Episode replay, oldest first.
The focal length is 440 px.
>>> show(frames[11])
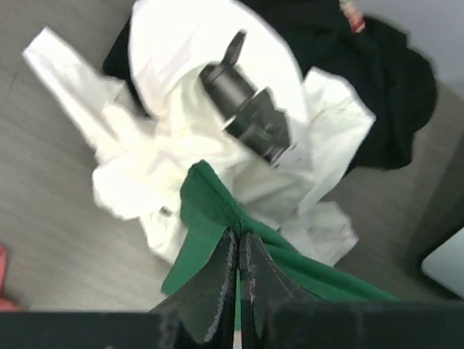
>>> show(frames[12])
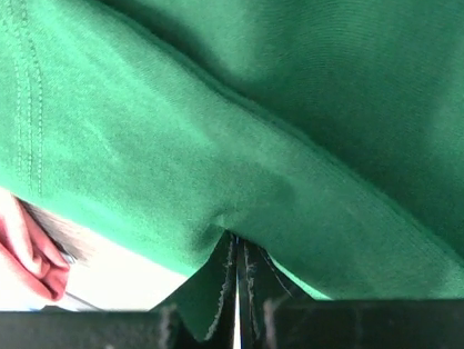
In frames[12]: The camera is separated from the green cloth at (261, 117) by 0.106 m.
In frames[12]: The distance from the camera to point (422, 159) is 0.097 m.
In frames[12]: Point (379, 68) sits 0.089 m from the camera.
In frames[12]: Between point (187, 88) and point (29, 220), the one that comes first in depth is point (187, 88).
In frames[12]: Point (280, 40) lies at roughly 0.093 m from the camera.
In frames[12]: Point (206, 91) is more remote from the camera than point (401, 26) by 0.025 m.
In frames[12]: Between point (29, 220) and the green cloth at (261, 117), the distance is 0.181 m.
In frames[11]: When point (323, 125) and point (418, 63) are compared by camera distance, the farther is point (418, 63).
